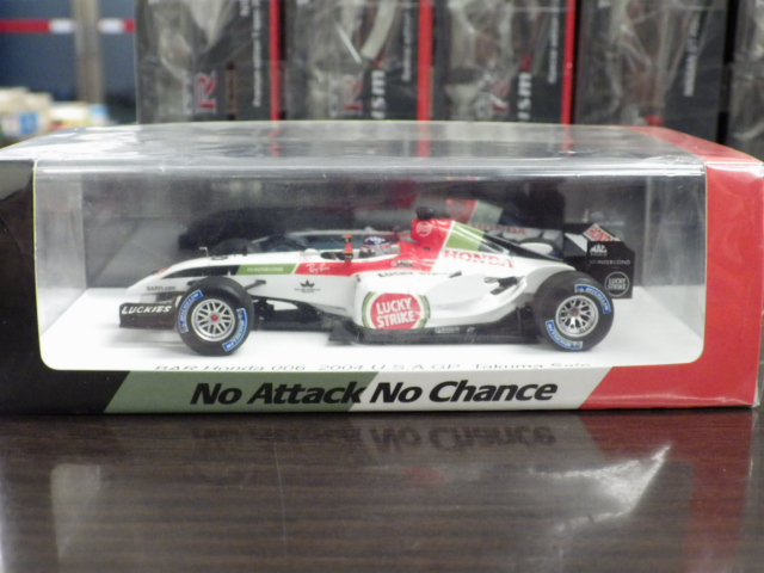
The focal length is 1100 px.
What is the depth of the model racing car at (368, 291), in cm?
23.4
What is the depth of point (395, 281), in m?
0.222
